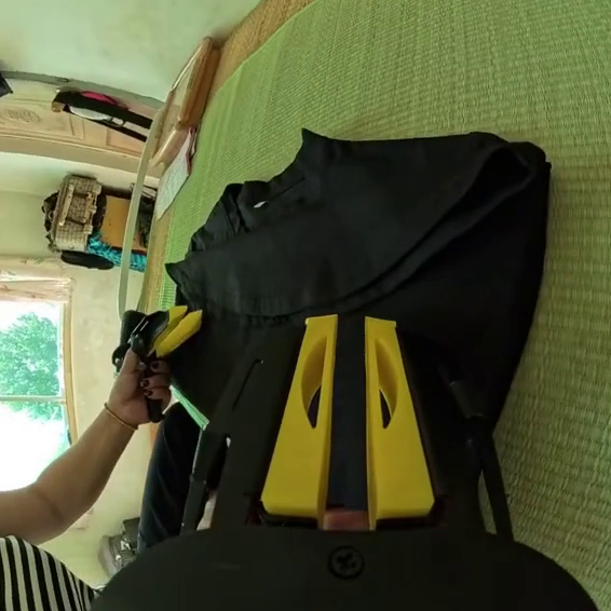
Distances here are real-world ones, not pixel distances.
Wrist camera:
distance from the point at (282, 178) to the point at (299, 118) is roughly 4.1 inches
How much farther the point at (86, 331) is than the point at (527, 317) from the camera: 117.7 inches.
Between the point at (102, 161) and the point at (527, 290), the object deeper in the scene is the point at (102, 161).
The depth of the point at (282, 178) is 16.7 inches.
